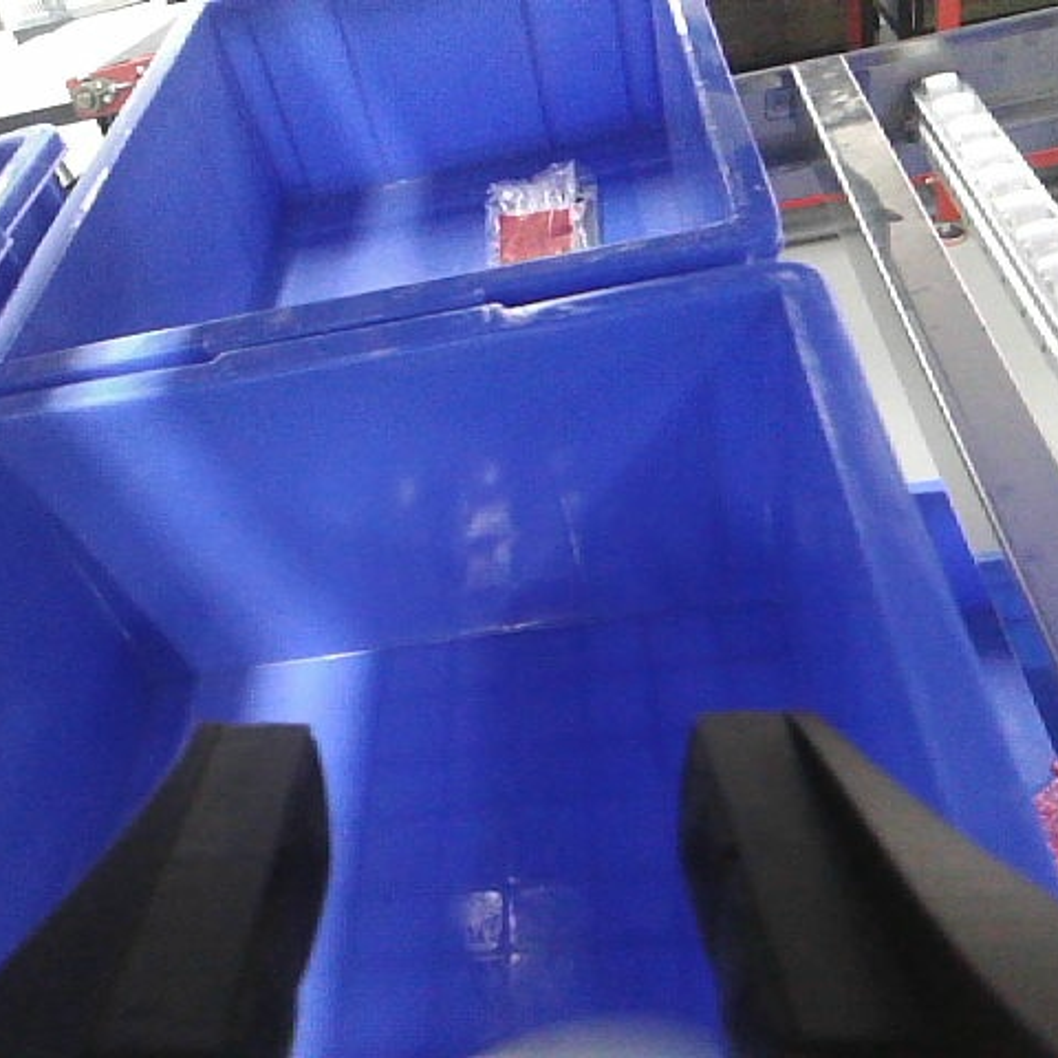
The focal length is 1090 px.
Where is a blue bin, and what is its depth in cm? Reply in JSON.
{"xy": [305, 153], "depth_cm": 87.6}
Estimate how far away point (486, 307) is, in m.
0.417
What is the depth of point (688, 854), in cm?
11.3
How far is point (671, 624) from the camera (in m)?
0.498
